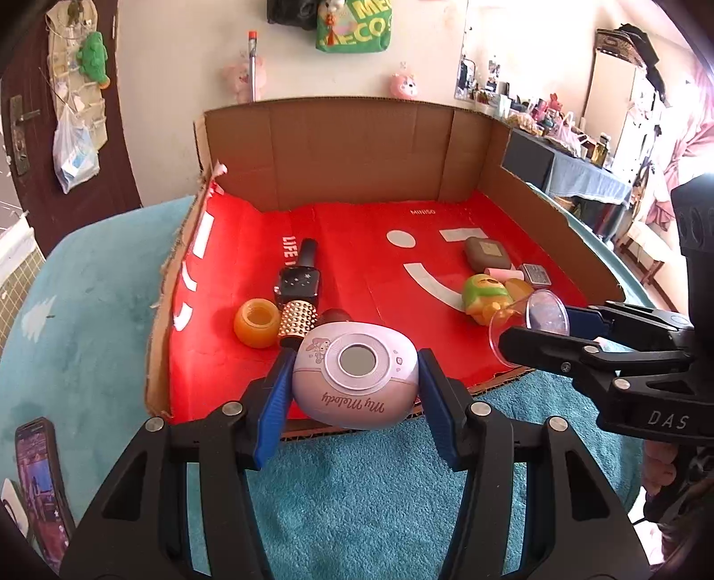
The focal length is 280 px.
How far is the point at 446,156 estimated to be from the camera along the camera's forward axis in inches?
12.31

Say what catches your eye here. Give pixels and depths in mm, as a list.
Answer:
- orange jar [258, 322]: 185 mm
- teal blanket [357, 491]: 127 mm

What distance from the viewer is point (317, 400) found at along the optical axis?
0.093 metres

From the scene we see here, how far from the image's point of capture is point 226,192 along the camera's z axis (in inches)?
10.94

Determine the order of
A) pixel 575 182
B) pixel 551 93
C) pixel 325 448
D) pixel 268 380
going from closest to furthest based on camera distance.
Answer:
pixel 268 380 → pixel 325 448 → pixel 575 182 → pixel 551 93

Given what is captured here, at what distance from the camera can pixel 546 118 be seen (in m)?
1.178

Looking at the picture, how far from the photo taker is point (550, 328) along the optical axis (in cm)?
12.0

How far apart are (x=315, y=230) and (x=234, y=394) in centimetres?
18.8

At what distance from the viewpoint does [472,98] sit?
1.225 m

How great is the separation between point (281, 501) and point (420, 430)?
9.7 cm

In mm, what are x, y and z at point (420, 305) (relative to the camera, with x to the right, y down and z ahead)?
(55, 17, 226)

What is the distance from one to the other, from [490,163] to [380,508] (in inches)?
15.65

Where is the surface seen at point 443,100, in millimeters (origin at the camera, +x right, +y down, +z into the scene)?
(491, -1016, 1213)

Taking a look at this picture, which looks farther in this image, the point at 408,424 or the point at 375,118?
the point at 375,118

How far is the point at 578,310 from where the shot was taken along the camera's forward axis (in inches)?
5.04

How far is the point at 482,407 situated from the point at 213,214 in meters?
0.267

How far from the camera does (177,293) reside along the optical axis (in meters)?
0.154

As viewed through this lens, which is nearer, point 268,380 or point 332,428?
point 268,380
